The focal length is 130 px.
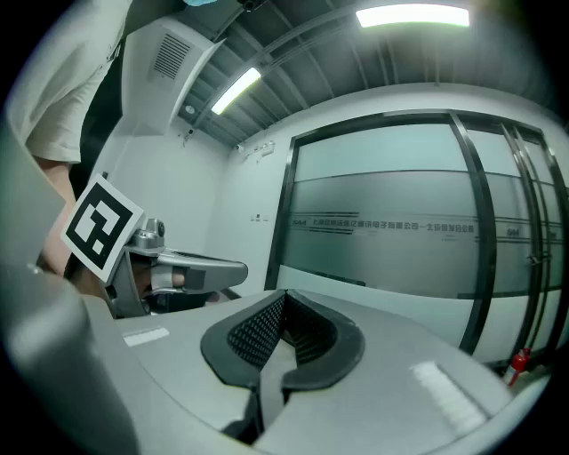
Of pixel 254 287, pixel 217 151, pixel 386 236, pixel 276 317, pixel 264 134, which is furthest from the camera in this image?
pixel 217 151

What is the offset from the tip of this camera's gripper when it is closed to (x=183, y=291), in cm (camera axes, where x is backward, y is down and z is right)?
(0.8, 1.0, -8.8)

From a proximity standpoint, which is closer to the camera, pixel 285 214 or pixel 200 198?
pixel 285 214

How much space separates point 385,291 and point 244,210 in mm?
2043

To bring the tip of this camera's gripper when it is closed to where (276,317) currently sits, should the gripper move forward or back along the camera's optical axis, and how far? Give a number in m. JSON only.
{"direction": "back", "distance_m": 0.019}

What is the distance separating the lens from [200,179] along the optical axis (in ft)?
8.443

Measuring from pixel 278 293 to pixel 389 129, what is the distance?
1.859m

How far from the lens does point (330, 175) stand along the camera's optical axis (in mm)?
1411

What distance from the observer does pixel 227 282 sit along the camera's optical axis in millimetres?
132

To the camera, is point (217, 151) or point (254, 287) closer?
point (254, 287)

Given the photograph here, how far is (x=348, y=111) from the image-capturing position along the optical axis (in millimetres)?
1354

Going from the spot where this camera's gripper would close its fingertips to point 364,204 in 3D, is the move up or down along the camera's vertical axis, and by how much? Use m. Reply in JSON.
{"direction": "up", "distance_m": 0.234}

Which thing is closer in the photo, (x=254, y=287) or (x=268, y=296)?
(x=268, y=296)

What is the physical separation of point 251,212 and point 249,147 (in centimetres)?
163.3

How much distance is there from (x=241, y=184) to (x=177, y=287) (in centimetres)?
249.9

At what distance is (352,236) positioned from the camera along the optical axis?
3.759 feet

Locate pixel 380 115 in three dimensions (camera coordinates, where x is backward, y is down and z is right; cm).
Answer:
(-106.9, -121.6, 104.9)

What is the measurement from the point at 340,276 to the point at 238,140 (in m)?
3.491

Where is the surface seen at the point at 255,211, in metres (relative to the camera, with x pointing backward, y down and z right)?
(-1.910, -0.179, -0.448)

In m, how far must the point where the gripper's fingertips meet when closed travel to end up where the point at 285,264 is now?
1.456

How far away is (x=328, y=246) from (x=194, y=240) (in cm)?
268.2

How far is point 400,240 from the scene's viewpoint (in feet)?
2.944

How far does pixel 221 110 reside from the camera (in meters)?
1.752

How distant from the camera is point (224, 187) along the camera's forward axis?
9.059 feet

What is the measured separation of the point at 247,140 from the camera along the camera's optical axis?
273.4 centimetres

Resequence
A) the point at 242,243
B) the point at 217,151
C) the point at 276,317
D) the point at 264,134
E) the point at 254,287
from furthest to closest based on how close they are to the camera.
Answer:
the point at 217,151, the point at 264,134, the point at 242,243, the point at 254,287, the point at 276,317

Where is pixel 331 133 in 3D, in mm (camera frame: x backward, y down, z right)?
(-1500, -1177, 580)
